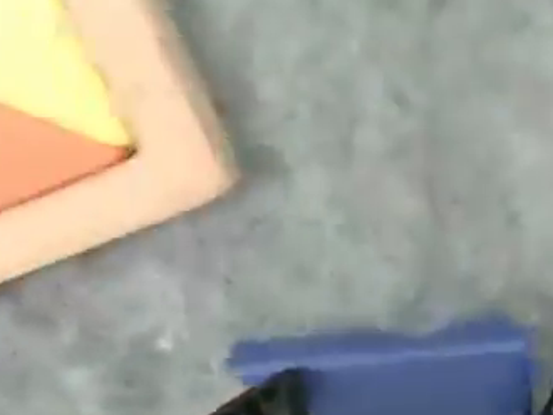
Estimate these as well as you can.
pixel <104, 260> depth estimate = 123 millimeters.
pixel <454, 199> distance from viewpoint = 114 millimeters.
pixel <518, 15> distance from lens = 103 millimeters.
range delta pixel <124, 343> minus pixel <392, 12> = 24 millimeters.
pixel <233, 315> depth from viewpoint = 125 millimeters.
